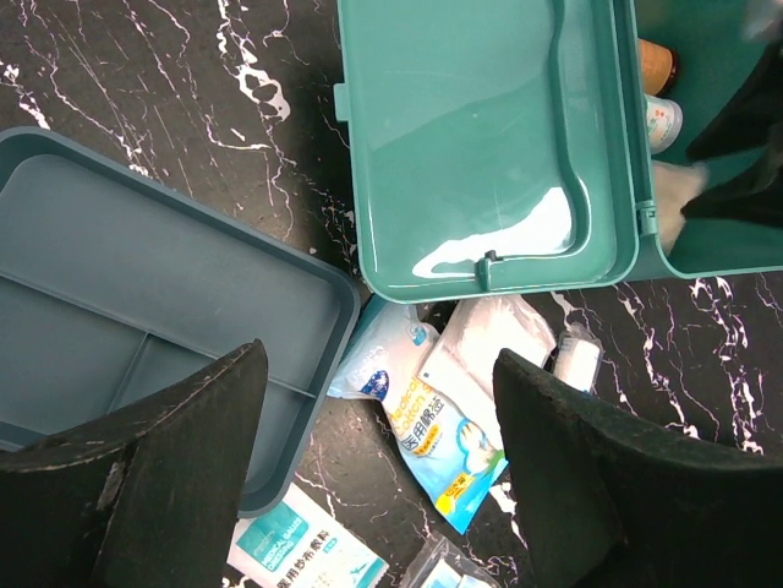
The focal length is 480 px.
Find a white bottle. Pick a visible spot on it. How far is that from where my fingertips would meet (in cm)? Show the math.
Where the fingertips would meet: at (376, 358), depth ~ 14.9 cm
White bottle: at (664, 113), depth ~ 38.2 cm
Ahead = object depth - fingertip depth = 38.2 - 14.9 = 23.3 cm
Right of the fingertips ~ 22.9 cm
Down from the fingertips ~ -16.7 cm
Straight-line distance = sqrt(ahead**2 + right**2 + down**2) = sqrt(23.3**2 + 22.9**2 + (-16.7)**2) = 36.7 cm
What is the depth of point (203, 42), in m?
0.306
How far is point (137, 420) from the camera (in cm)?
8.7
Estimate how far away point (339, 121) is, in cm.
24.8
